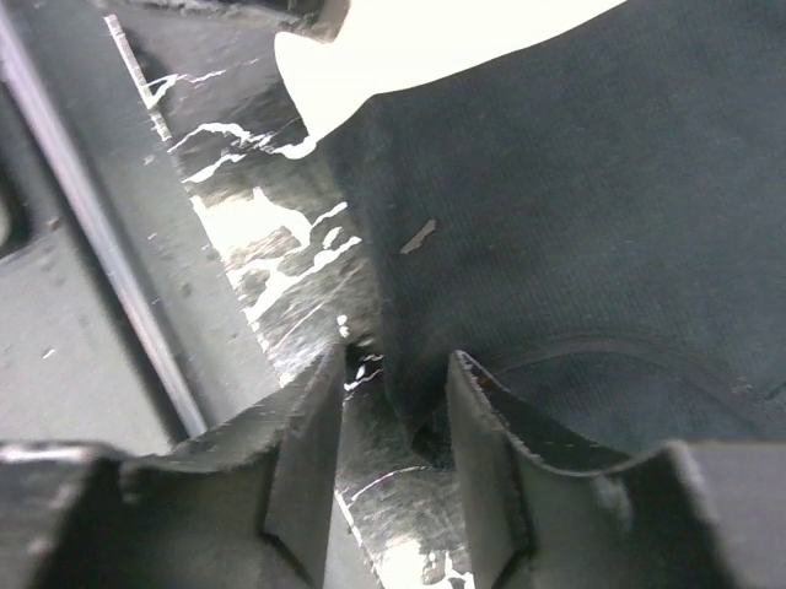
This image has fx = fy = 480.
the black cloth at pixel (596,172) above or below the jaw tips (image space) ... Above
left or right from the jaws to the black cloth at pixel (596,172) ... Right
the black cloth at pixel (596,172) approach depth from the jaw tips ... 0.043 m
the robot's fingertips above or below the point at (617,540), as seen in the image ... Above
